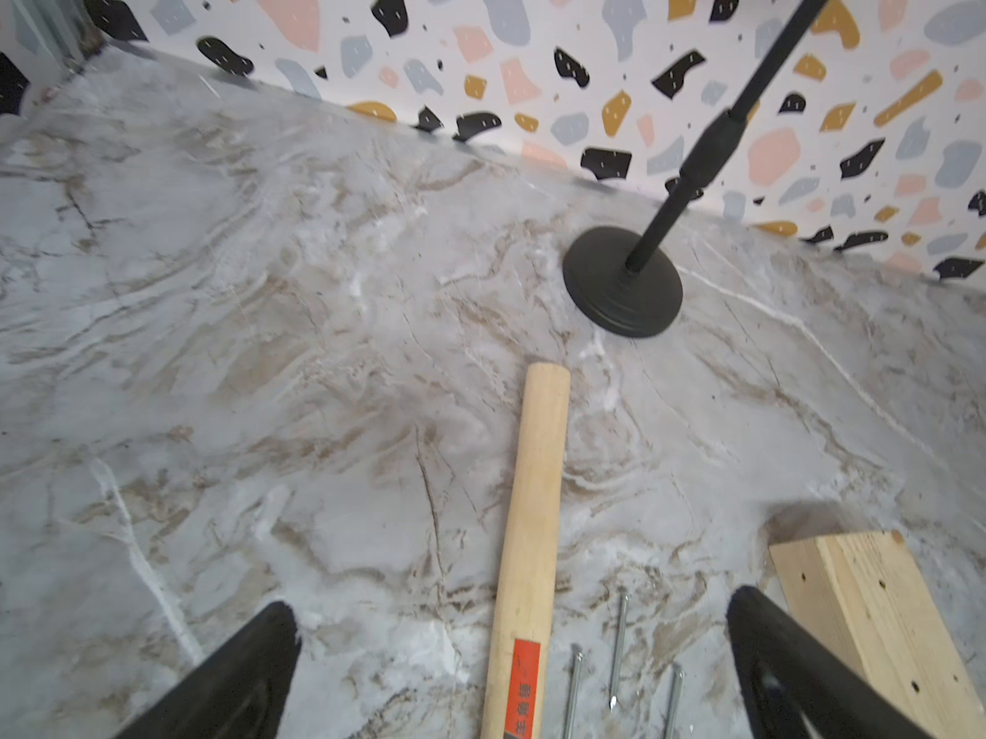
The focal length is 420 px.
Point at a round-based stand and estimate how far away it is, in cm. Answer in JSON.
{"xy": [629, 301], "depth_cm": 35.1}
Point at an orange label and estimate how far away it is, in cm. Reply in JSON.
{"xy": [526, 650], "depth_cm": 21.9}
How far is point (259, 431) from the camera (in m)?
0.255
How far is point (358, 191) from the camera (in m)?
0.359
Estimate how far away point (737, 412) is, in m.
0.347
